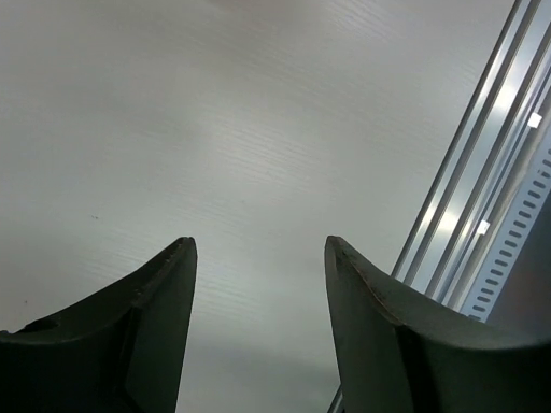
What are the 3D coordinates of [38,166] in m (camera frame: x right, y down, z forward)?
(-0.173, -0.029, 0.296)

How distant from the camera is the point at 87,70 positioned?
11.36 inches

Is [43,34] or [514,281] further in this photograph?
[514,281]

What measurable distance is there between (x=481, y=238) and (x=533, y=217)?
0.064 m

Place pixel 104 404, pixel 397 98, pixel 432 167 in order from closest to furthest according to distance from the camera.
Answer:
pixel 104 404 < pixel 397 98 < pixel 432 167

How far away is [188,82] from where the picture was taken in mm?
311

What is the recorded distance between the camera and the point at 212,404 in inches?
15.46

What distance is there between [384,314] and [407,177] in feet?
1.068

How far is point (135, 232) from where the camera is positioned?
0.329m

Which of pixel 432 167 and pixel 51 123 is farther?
pixel 432 167

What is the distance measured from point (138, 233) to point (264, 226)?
104 mm

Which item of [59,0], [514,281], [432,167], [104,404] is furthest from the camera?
[514,281]

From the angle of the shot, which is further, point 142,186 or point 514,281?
point 514,281

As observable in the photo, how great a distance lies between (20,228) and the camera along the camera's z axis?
303 mm

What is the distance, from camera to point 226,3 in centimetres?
30.4

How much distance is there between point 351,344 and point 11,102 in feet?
0.940

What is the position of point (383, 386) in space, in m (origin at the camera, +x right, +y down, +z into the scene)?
(0.020, 0.034, 0.081)

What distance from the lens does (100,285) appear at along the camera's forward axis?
0.332 m

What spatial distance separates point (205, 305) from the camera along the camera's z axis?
0.364 m

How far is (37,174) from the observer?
0.974 ft

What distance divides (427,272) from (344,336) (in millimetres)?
335

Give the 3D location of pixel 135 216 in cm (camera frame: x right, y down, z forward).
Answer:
(-11.1, 0.8, 32.6)

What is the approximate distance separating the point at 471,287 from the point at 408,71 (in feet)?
0.758
